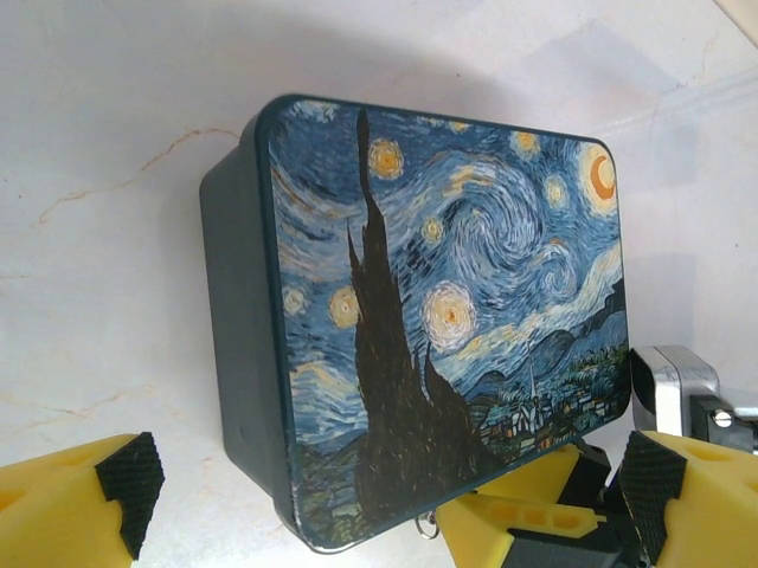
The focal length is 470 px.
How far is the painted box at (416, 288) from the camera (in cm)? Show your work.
Physical size ≈ 12.8 cm
Endpoints: (401, 109), (435, 506)
Size in pixels = √((435 - 401)² + (506 - 109)²) = 398 px
Depth = focal length · physical size / size in pixels = 470 · 12.8 / 398 = 15.1 cm
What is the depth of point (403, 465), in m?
0.143
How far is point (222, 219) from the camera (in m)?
0.158
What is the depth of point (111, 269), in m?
0.165
